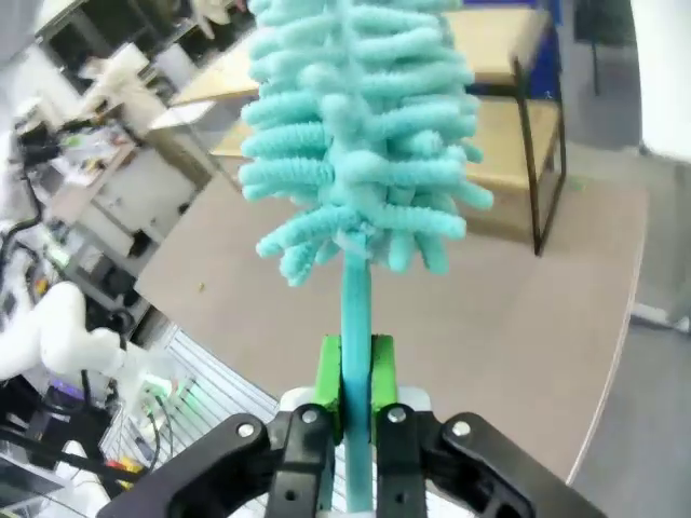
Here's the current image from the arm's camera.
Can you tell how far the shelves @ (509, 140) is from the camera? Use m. 0.531
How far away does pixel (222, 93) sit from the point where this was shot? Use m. 0.672
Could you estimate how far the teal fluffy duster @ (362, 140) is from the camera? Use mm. 100
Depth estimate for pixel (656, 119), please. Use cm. 60.2
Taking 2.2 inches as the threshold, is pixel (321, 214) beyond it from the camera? Yes
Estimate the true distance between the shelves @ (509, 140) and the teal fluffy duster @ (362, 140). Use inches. 20.4
